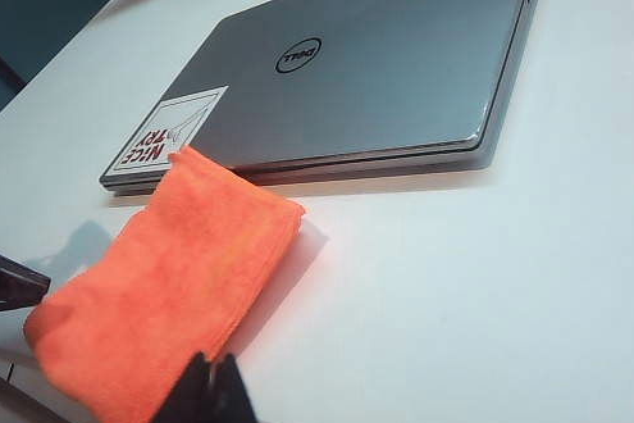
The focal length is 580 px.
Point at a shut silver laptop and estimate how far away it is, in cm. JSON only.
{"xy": [378, 64], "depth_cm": 36.2}
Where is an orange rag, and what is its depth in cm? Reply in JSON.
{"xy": [165, 292], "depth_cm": 32.7}
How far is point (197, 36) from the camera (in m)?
0.656
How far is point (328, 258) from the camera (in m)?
0.289
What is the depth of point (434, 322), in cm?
23.1
